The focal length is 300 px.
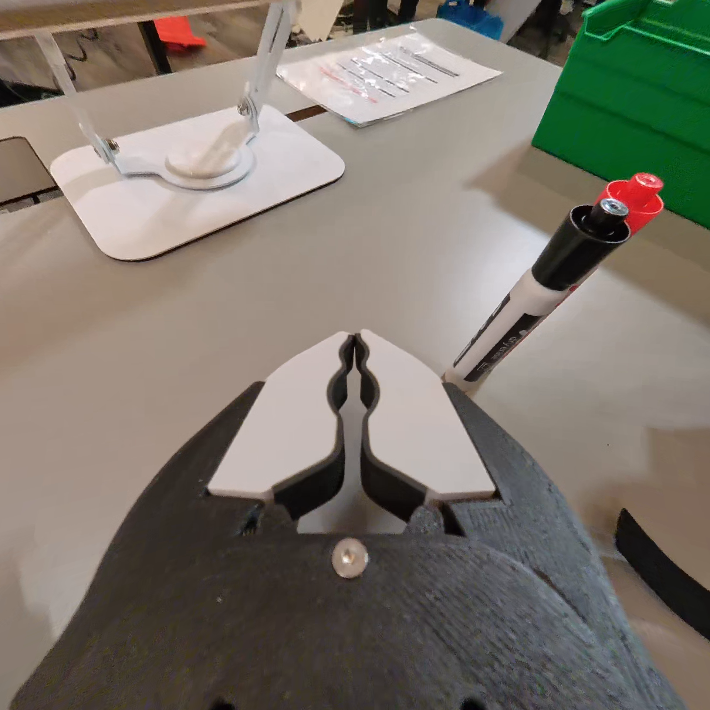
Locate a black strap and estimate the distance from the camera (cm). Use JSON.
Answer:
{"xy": [661, 568], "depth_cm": 14.2}

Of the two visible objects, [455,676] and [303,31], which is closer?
[455,676]

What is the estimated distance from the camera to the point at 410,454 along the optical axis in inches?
2.85

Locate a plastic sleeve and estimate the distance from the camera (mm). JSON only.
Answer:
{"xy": [388, 77], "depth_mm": 411}

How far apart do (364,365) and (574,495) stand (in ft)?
0.495

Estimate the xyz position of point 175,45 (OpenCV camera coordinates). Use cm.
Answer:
(-122.6, -211.2, 203.4)

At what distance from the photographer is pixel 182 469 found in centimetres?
6.9

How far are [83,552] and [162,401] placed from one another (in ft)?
0.243

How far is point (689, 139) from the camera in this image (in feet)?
0.856

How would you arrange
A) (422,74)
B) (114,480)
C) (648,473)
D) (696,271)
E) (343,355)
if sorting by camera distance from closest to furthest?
(343,355) < (114,480) < (648,473) < (696,271) < (422,74)

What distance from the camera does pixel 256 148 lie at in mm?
299

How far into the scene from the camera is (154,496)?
63 millimetres

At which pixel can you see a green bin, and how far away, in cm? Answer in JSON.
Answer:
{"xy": [634, 96], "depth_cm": 26.6}

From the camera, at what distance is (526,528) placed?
58 millimetres

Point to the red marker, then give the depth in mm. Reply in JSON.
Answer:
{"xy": [645, 199], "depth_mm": 98}

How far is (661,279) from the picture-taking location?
25.2 cm

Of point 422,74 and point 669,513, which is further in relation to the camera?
point 422,74

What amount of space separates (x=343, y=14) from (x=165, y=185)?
8.615ft

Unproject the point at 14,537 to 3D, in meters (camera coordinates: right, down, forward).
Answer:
(-0.156, 0.084, 0.137)

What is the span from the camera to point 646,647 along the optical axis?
0.134m

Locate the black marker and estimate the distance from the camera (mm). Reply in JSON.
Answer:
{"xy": [538, 299], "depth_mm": 114}

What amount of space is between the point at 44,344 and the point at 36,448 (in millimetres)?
67
